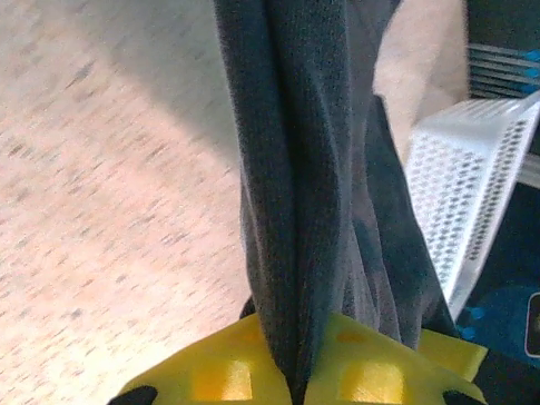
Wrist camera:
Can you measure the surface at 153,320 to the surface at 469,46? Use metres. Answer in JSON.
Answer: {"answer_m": 0.532}
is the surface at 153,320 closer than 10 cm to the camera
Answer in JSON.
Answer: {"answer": false}
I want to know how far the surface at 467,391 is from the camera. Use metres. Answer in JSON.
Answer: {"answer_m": 0.062}
